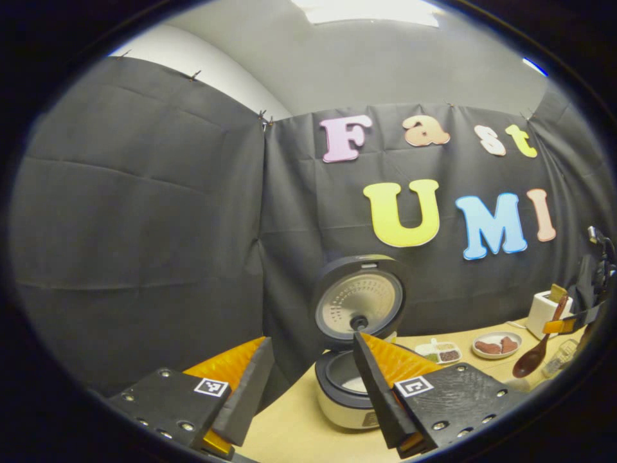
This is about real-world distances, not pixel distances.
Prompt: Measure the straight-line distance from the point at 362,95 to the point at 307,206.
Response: Roughly 235cm

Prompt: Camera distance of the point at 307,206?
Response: Roughly 103cm

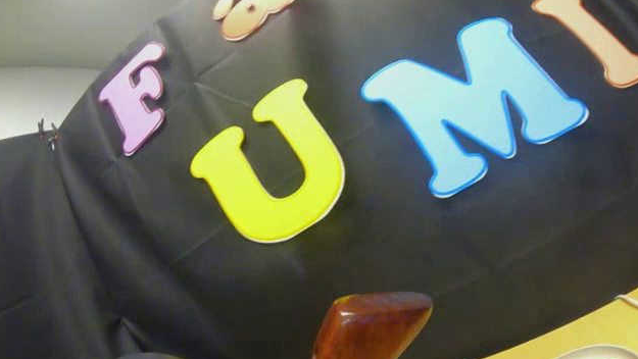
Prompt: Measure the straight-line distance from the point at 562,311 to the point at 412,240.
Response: Roughly 37cm

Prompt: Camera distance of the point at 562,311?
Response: Roughly 47cm

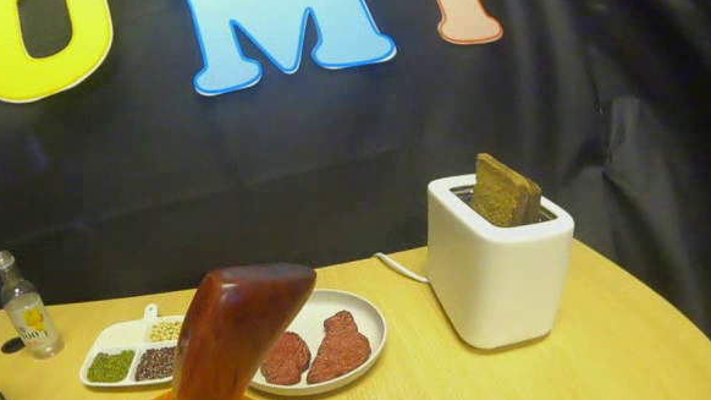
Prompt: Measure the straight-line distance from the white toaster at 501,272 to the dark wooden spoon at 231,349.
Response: Roughly 36cm

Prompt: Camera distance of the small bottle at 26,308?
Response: Roughly 38cm

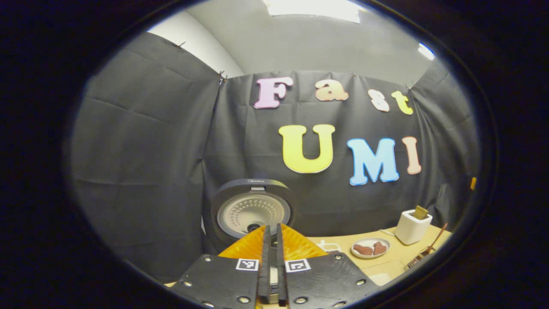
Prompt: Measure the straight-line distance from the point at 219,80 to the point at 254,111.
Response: Roughly 66cm

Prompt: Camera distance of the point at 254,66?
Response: Roughly 240cm

